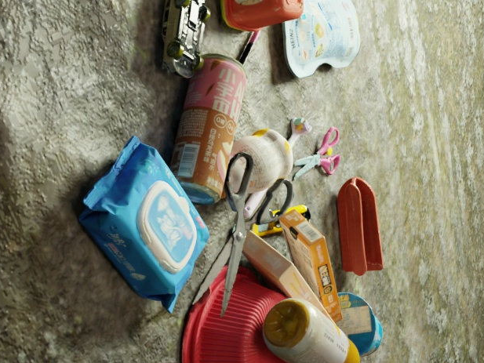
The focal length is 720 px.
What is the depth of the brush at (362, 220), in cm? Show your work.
Edge pixels: (354, 176), (362, 275)
Real size across the view ≈ 14.9 cm
Size in the image = sqrt((362 - 354)^2 + (275 - 176)^2) = 99 px
Depth = focal length * real size / size in the image = 720 * 14.9 / 99 = 108.4 cm
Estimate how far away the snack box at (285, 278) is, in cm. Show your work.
Edge pixels: (243, 247), (328, 314)
Real size across the view ≈ 13.2 cm
Size in the image = sqrt((328 - 243)^2 + (314 - 247)^2) = 108 px
Depth = focal length * real size / size in the image = 720 * 13.2 / 108 = 88.0 cm
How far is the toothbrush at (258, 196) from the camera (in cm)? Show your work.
Edge pixels: (293, 117), (247, 216)
Real size across the view ≈ 13.7 cm
Size in the image = sqrt((293 - 247)^2 + (216 - 117)^2) = 109 px
Depth = focal length * real size / size in the image = 720 * 13.7 / 109 = 90.5 cm
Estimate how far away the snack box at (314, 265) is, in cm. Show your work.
Edge pixels: (296, 211), (331, 318)
Real size across the view ≈ 14.5 cm
Size in the image = sqrt((331 - 296)^2 + (318 - 211)^2) = 113 px
Depth = focal length * real size / size in the image = 720 * 14.5 / 113 = 92.4 cm
